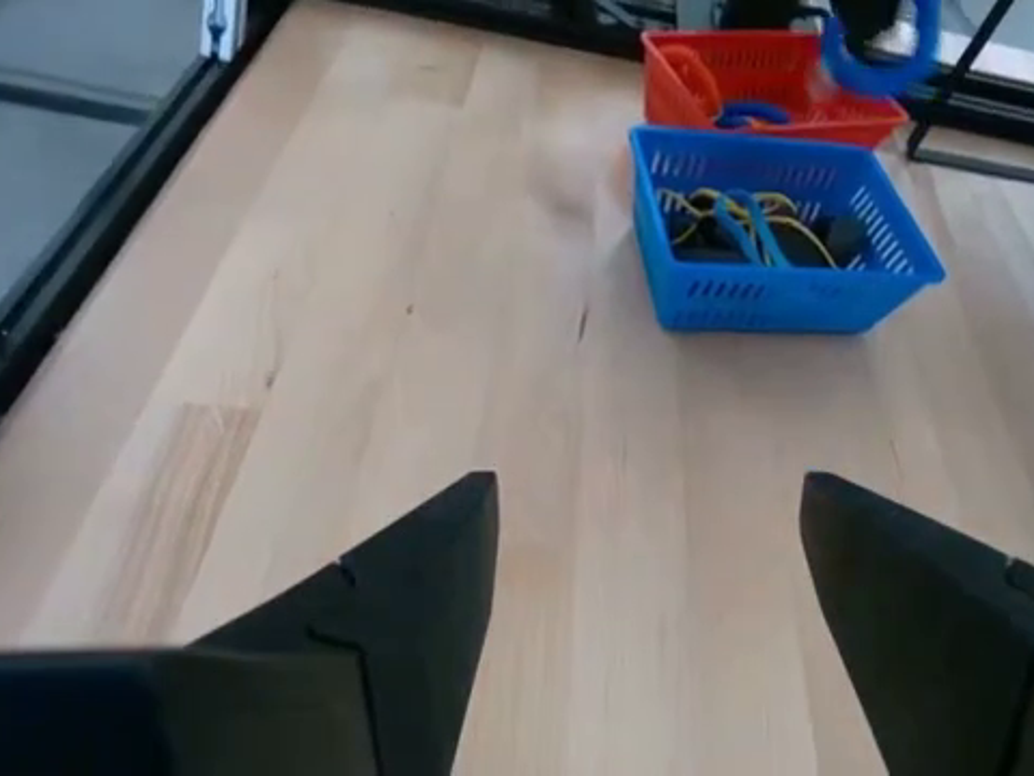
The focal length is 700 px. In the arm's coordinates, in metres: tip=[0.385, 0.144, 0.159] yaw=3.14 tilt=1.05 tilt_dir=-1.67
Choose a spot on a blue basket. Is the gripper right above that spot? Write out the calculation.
Blue basket: pixel (714, 298)
Going straight down, the gripper lands at: (545, 750)
Error right in the image ≈ 0.072 m
Error up in the image ≈ 0.202 m
Image right, in the arm's axes = (cos(yaw), sin(yaw)) = (cos(3.14), sin(3.14)) = (-1.000, 0.002)
Image up, in the arm's axes = (-sin(yaw), cos(yaw)) = (-0.002, -1.000)
Move = error right × image right + error up × image up = 0.072 × (-1.000, 0.002) + 0.202 × (-0.002, -1.000) = (-0.072, -0.202) m
New position = tip + move = (0.385, 0.144) + (-0.072, -0.202) = (0.313, -0.058) m
Length of the move = √((-0.072)² + (-0.202)²) = 0.214 m
Lined up (within 0.02 m)? 0.214 ≥ 0.02, so no
